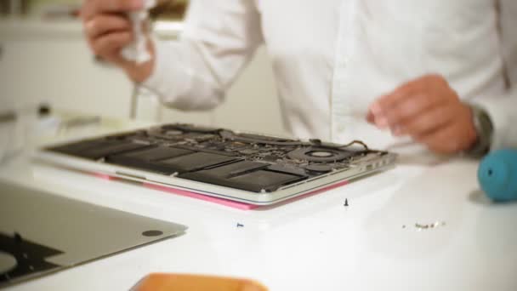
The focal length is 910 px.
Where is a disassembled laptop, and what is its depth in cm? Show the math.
Pixel: (221, 162)
Edge pixels: (40, 151), (389, 167)
Span in the image = sqrt((389 - 40)^2 + (167 - 151)^2) = 349 px
Physical span: about 41.0 cm
Depth = focal length * physical span / span in the image = 910 * 41.0 / 349 = 106.9 cm
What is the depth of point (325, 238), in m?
0.889
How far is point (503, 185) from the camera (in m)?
0.957
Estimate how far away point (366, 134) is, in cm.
128.8
